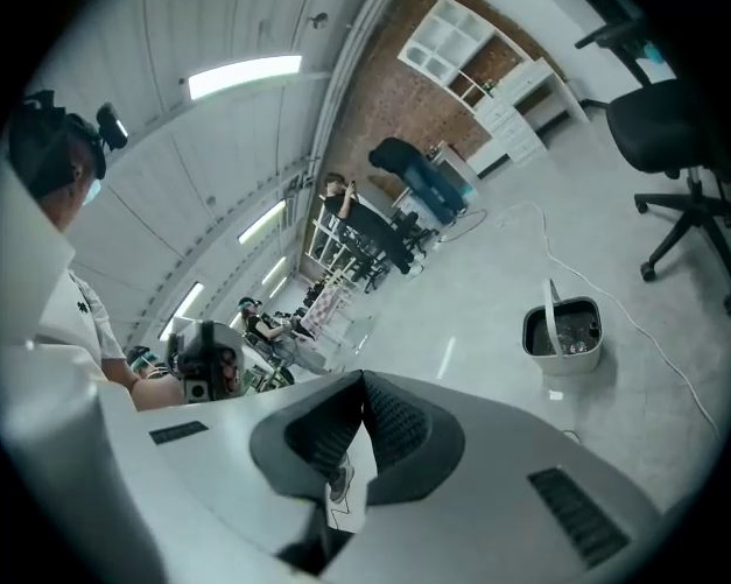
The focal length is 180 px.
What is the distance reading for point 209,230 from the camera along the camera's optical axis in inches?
90.65

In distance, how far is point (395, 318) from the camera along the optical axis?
6.413ft

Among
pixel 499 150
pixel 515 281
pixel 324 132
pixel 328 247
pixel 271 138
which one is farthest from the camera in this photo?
pixel 328 247

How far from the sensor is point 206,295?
346.8 centimetres

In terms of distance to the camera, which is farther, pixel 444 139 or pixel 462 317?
pixel 444 139

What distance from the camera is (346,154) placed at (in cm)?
299.6

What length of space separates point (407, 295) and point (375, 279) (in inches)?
67.19

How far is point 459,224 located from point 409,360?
175.2 centimetres

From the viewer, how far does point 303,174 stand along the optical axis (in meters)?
3.44

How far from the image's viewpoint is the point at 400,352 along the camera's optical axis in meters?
1.46

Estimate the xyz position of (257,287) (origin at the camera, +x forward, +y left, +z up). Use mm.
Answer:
(5162, 3499, 142)

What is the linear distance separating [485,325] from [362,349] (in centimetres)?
157.9

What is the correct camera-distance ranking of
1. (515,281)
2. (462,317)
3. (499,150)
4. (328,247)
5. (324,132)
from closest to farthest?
(515,281)
(462,317)
(499,150)
(324,132)
(328,247)

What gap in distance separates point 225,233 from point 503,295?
378.0 cm

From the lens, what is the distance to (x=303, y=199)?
428.8 cm

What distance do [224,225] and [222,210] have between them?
266 millimetres

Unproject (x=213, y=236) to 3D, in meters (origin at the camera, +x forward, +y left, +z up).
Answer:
(2.345, 2.552, 0.935)

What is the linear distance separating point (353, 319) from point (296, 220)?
11.539 feet

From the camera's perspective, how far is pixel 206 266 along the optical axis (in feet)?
9.43

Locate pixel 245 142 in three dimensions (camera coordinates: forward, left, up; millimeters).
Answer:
(1714, 1680, 2083)

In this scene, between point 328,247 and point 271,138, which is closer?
point 271,138

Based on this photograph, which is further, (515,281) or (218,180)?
(218,180)

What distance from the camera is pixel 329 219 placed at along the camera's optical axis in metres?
4.19
